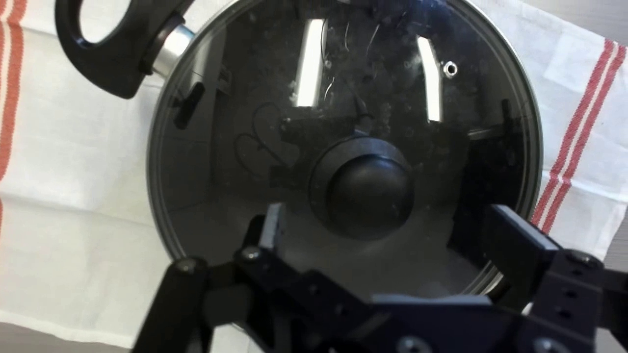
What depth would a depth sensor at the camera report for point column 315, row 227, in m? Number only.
0.221
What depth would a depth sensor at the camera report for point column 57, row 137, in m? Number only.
0.317
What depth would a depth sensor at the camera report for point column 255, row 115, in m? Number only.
0.209
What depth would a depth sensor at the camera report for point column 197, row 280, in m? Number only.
0.100
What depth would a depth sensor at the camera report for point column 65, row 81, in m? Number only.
0.307
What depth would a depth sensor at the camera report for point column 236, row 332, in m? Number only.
0.370
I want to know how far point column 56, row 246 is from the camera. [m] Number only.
0.339
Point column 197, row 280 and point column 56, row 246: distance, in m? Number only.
0.320
